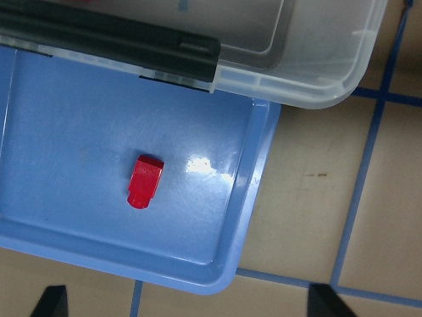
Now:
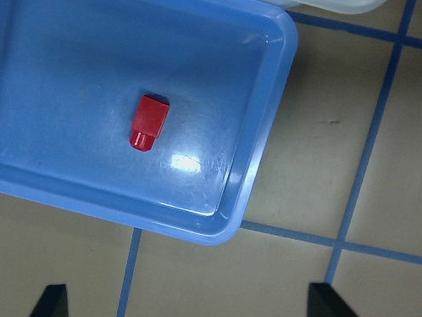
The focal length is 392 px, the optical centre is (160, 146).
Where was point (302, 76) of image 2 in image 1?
[289, 133]
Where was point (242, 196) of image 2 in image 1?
[235, 247]
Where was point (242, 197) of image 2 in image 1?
[235, 249]
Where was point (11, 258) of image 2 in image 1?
[23, 306]
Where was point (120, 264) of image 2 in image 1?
[124, 310]
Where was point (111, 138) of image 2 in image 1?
[111, 195]
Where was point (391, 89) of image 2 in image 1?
[376, 142]
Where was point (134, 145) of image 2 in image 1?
[132, 202]
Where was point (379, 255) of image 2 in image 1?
[371, 298]
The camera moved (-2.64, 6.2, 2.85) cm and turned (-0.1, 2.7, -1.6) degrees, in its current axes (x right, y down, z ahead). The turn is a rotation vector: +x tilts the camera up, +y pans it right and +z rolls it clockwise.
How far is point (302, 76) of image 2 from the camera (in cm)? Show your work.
Same point in image 1: (289, 133)
Lens distortion: small
Corrected for the turn = (289, 133) rotated by (0.1, -2.7, 1.6) degrees = (269, 136)
Disparity in y = 136 - 76 = 60 px
Pixels from centre = 136 - 146 = -10 px
Depth = (focal length * move down - pixels from centre * move ahead) / disparity = (392 * 6.2 - (-10) * 2.85) / 60 = (2430.4 - (-28.5)) / 60 = 2458.9 / 60 = 41.0 cm
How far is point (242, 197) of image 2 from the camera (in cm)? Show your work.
Same point in image 1: (235, 249)
Lens distortion: small
Corrected for the turn = (235, 249) rotated by (0.1, -2.7, 1.6) degrees = (213, 249)
Disparity in y = 249 - 197 = 52 px
Pixels from centre = 249 - 146 = 103 px
Depth = (focal length * move down - pixels from centre * move ahead) / disparity = (392 * 6.2 - 103 * 2.85) / 52 = (2430.4 - 293.55) / 52 = 2136.85 / 52 = 41.1 cm
